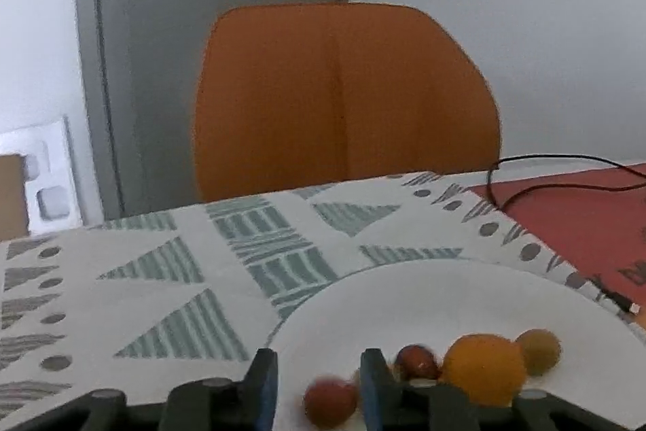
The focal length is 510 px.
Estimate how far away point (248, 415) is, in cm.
9.9
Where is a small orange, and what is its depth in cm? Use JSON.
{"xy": [487, 365], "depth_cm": 23.0}
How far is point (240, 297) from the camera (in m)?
0.33
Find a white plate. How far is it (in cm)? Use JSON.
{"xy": [426, 301], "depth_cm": 29.3}
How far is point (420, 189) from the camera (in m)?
0.49
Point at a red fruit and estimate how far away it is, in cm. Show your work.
Pixel: (332, 396)
Edge pixels: (309, 421), (349, 381)
Apparent span = √((349 - 309)² + (421 - 381)²) = 57 px
Actual span ≈ 2.7 cm
Depth = focal length · actual span / apparent span = 510 · 2.7 / 57 = 24.2 cm
